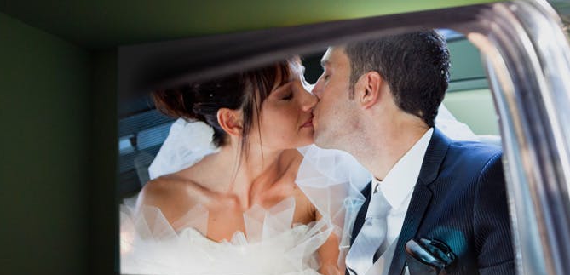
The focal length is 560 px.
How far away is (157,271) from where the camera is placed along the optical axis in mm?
4598

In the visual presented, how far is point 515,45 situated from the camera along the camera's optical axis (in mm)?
3694

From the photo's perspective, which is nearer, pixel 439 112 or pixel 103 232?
pixel 439 112

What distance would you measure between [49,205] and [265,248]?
5.92ft

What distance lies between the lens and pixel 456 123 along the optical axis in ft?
12.3

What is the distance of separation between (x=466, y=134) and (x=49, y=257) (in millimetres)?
3335

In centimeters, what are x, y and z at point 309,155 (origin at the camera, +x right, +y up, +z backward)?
(19, -13, -417)

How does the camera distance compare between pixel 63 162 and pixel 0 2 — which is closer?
pixel 0 2

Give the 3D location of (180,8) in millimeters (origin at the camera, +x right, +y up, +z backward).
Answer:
(-730, 907, -4034)

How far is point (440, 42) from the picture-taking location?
12.7 ft

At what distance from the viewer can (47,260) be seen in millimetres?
4528

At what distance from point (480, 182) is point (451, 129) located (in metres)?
0.40

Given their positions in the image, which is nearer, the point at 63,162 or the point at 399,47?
the point at 399,47

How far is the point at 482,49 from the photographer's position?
377 cm

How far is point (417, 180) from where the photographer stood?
382 centimetres

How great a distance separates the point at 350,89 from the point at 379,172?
64 cm

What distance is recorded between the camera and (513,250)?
11.6ft

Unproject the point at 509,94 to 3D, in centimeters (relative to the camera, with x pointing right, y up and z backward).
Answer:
(148, 28, -366)

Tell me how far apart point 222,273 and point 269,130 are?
116cm

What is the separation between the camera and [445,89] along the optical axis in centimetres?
381

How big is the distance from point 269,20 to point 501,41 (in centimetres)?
166
